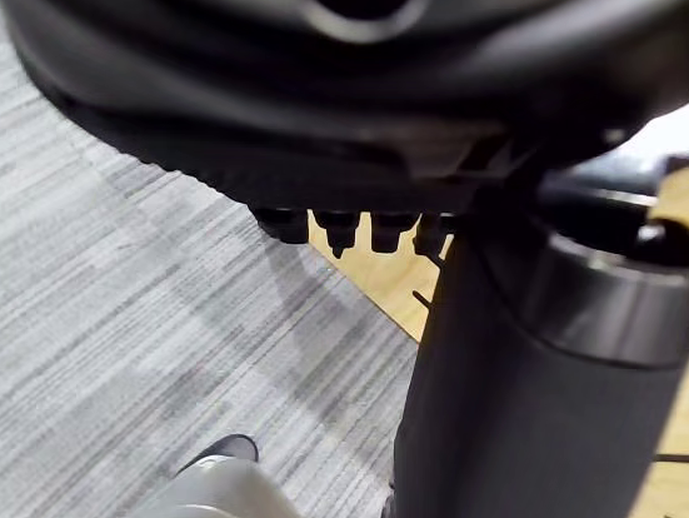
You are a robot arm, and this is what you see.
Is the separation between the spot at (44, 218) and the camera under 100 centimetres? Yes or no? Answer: Yes.
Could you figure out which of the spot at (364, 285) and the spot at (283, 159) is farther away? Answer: The spot at (364, 285).
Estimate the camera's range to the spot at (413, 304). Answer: Roughly 56.0 centimetres.
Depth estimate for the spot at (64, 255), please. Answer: Roughly 63.4 centimetres.
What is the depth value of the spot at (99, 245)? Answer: Roughly 64.9 centimetres.
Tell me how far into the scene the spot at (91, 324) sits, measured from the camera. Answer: Roughly 59.8 centimetres.
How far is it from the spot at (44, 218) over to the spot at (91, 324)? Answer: Roughly 20.2 centimetres.
